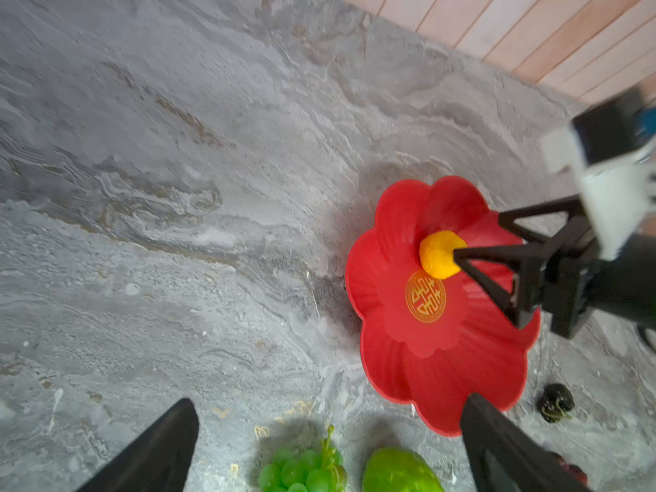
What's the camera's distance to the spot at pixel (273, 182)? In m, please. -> 0.301 meters.
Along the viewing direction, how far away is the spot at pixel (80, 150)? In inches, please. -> 9.7 inches.
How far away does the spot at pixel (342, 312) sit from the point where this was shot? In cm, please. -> 30.0 centimeters.
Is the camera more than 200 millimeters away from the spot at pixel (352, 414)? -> Yes.
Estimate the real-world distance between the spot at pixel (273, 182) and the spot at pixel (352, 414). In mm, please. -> 244 millimeters.
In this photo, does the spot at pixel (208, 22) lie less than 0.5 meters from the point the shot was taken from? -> Yes.
